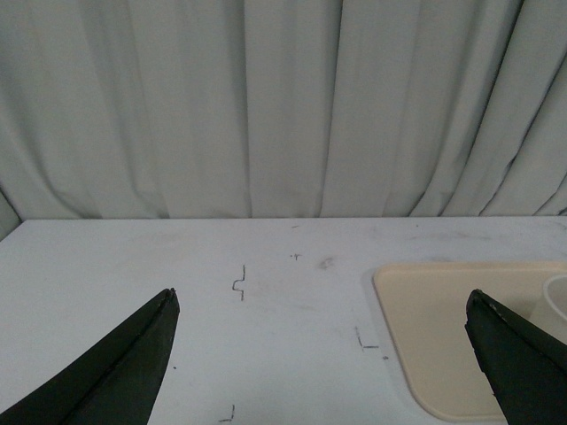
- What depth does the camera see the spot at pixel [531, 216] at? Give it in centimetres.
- Around 63 centimetres.
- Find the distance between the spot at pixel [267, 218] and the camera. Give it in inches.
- Approximately 24 inches.
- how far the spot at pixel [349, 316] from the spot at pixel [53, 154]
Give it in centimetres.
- It's about 49 centimetres.
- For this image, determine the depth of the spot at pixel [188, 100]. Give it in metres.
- Its depth is about 0.47 metres.
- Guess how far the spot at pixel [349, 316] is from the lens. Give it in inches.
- Approximately 17 inches.
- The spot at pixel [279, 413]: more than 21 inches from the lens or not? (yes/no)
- no
